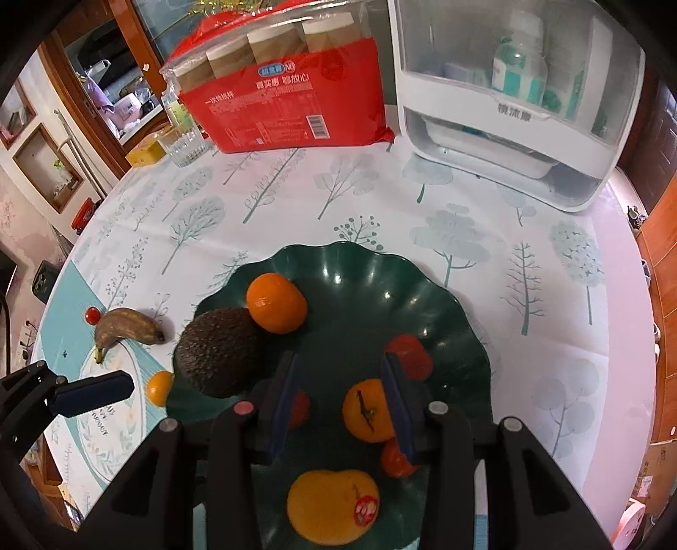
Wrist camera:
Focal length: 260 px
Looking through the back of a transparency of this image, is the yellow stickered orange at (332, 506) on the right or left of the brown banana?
Left.
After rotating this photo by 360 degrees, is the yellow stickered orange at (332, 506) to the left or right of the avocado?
Right.
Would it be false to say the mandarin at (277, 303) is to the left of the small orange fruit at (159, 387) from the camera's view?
Yes.
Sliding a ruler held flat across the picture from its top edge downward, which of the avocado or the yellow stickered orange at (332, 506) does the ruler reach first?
The avocado.
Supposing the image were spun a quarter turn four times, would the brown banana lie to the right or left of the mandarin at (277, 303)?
Left.
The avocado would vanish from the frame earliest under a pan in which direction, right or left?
Right.
